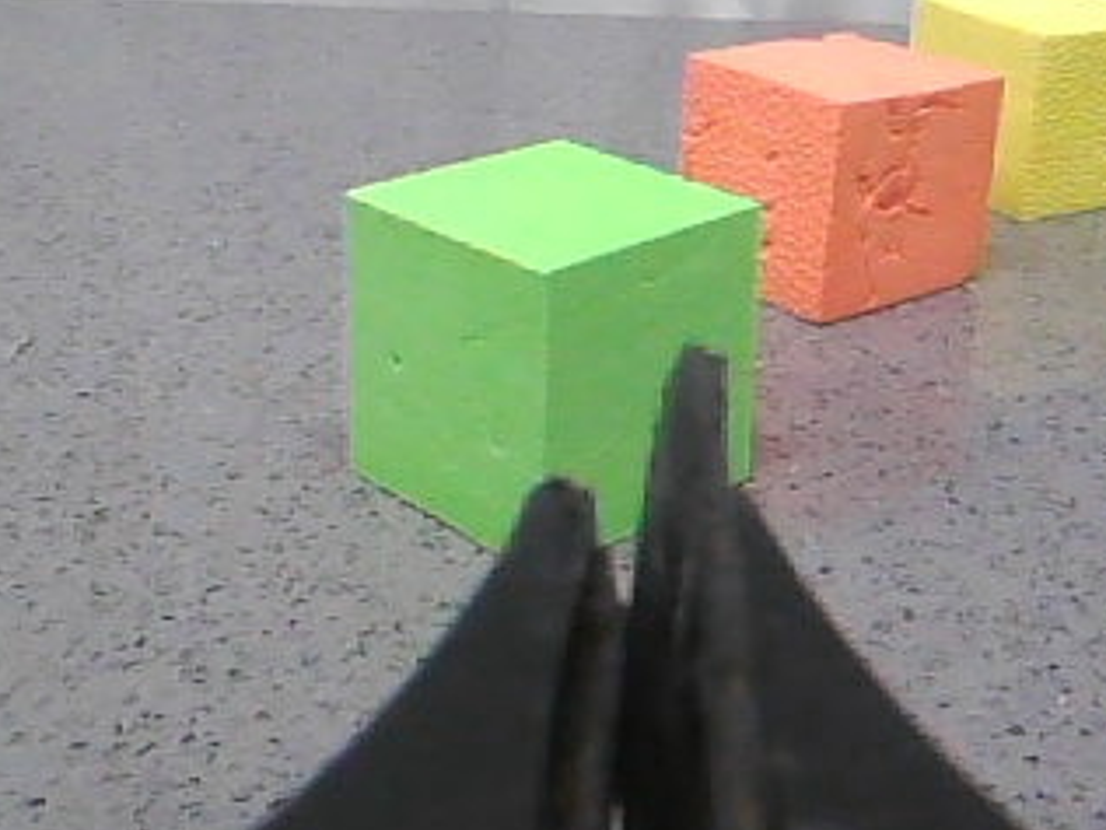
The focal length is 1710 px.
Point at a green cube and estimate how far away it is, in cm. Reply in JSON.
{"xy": [533, 285], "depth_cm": 30.6}
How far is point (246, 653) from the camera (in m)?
0.296
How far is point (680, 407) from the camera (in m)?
0.129
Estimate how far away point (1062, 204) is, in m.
0.536
